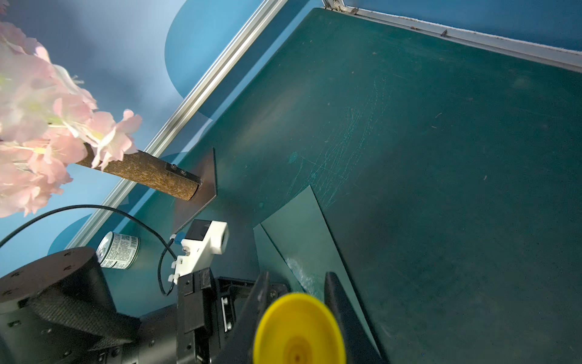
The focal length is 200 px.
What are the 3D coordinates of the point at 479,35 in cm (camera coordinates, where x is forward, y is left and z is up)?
(24.0, -22.3, 14.9)

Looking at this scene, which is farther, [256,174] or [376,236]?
[256,174]

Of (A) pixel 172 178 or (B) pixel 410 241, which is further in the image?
(A) pixel 172 178

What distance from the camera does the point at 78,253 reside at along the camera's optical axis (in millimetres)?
173

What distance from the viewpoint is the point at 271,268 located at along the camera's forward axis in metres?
0.262

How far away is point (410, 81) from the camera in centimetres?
25.9

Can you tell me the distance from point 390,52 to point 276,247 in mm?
305

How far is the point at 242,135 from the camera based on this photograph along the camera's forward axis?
17.22 inches

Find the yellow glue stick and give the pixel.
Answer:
[297, 327]

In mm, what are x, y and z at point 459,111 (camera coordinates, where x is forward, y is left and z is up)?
(212, -176, 57)

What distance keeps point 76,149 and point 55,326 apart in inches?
5.37

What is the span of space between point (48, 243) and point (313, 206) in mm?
868

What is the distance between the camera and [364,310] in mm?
191

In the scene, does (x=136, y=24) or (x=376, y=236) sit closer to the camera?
(x=376, y=236)

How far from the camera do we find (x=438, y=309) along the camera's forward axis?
0.160m

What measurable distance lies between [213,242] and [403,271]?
0.672 feet

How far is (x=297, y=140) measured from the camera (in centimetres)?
33.3

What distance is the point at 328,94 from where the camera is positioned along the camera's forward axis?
1.098 ft
